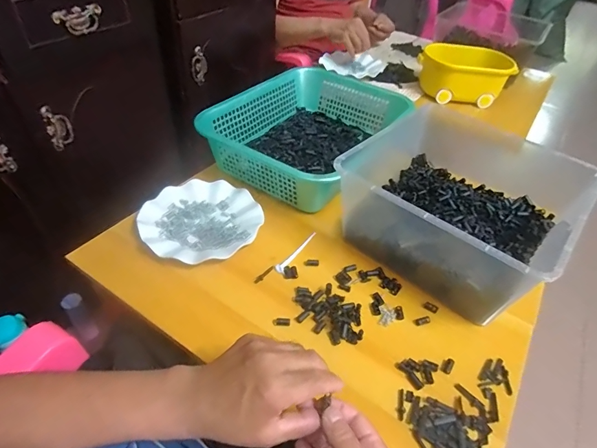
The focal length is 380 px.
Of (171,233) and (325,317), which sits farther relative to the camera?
(171,233)

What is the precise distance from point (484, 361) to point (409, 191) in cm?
29.9

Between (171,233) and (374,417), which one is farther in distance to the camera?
(171,233)

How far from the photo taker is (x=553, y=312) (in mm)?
1212

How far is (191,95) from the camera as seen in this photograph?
3.182 ft

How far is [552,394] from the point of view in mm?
1112

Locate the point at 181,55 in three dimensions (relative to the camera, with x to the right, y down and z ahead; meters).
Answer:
(-0.272, -0.391, 0.886)

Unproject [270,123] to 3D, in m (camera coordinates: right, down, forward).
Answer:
(-0.062, -0.221, 0.838)

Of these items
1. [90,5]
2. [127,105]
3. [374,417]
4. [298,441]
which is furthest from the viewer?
[127,105]

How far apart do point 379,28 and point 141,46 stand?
0.795 metres

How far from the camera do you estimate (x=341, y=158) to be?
1.766ft

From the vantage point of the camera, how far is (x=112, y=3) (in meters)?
0.707

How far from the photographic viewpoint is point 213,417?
0.319 metres

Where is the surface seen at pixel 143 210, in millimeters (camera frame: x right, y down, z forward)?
(-244, -21, 602)

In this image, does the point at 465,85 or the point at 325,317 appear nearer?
the point at 325,317

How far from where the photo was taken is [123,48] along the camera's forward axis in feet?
2.530

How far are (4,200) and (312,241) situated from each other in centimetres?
61.7

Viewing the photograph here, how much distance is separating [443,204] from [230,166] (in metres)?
0.373

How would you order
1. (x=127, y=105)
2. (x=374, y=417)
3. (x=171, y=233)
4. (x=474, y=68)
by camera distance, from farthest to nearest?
(x=474, y=68), (x=127, y=105), (x=171, y=233), (x=374, y=417)

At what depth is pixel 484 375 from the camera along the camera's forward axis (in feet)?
1.526

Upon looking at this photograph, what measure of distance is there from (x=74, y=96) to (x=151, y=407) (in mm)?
675

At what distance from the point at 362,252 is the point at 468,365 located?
8.18 inches

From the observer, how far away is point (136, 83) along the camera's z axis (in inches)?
33.57
